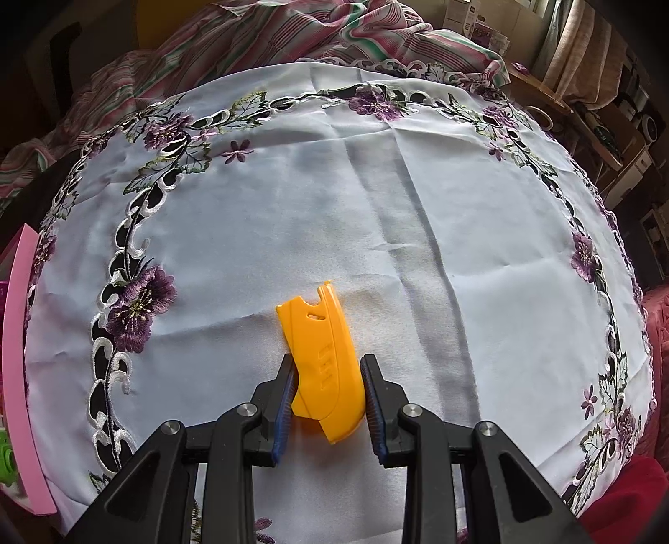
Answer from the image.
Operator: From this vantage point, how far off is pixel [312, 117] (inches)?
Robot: 7.9 in
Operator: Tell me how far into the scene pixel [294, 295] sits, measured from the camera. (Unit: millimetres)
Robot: 138 mm
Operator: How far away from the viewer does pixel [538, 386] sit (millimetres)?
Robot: 118 mm
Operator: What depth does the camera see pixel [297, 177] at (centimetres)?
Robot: 17.1 cm
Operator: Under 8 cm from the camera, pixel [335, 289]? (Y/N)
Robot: N
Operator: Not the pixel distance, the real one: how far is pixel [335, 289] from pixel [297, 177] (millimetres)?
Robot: 91 mm
